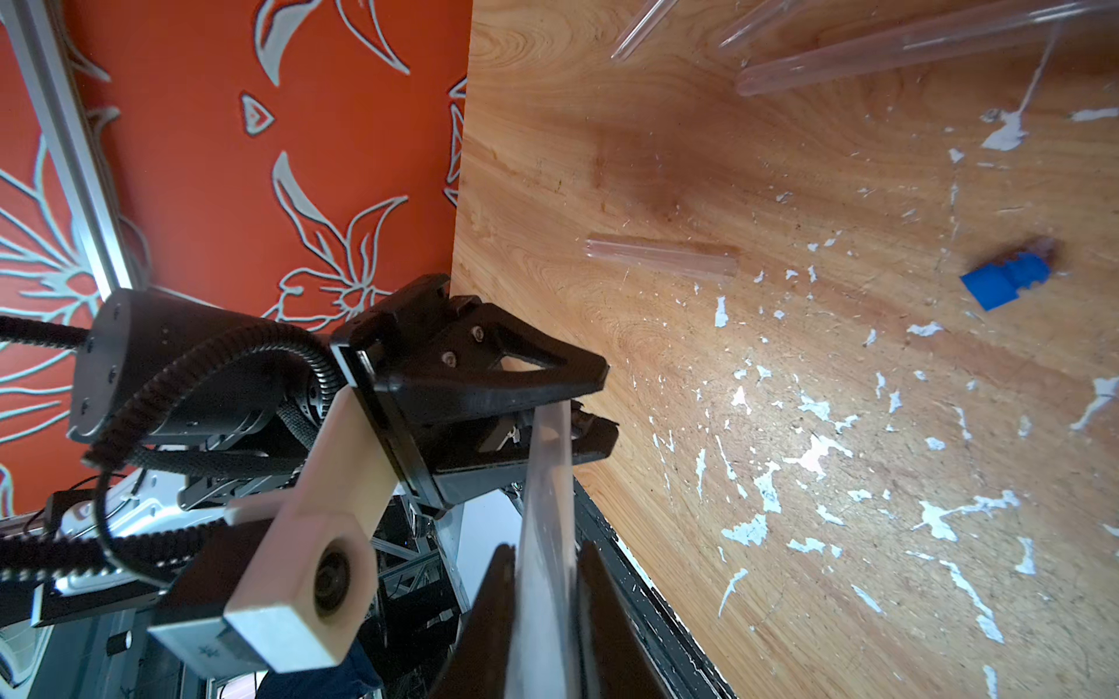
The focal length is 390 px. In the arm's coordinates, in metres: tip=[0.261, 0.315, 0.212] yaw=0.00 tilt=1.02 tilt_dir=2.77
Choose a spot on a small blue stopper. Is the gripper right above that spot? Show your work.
Small blue stopper: at (996, 282)
Going straight down, the gripper lands at: (871, 416)
Error right in the image ≈ 0.038 m
Error up in the image ≈ 0.064 m
Image right, in the arm's axes = (cos(yaw), sin(yaw)) = (cos(0.00), sin(0.00)) = (1.000, 0.000)
Image up, in the arm's axes = (-sin(yaw), cos(yaw)) = (0.000, 1.000)
Move = error right × image right + error up × image up = 0.038 × (1.000, 0.000) + 0.064 × (0.000, 1.000) = (0.038, 0.064) m
Target = tip + move = (0.261, 0.315) + (0.038, 0.064) = (0.299, 0.379) m
Distance to move = √(0.038² + 0.064²) = 0.074 m
Lined up (within 0.02 m)? 0.074 ≥ 0.02, so no
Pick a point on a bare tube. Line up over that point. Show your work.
Bare tube: at (996, 25)
Going straight down, the gripper lands at: (871, 416)
Error right in the image ≈ 0.026 m
Error up in the image ≈ 0.158 m
Image right, in the arm's axes = (cos(yaw), sin(yaw)) = (cos(0.00), sin(0.00)) = (1.000, 0.000)
Image up, in the arm's axes = (-sin(yaw), cos(yaw)) = (0.000, 1.000)
Move = error right × image right + error up × image up = 0.026 × (1.000, 0.000) + 0.158 × (0.000, 1.000) = (0.026, 0.158) m
Target = tip + move = (0.261, 0.315) + (0.026, 0.158) = (0.287, 0.473) m
Distance to move = √(0.026² + 0.158²) = 0.160 m
Lined up before the move (within 0.02 m)? 0.160 ≥ 0.02, so no
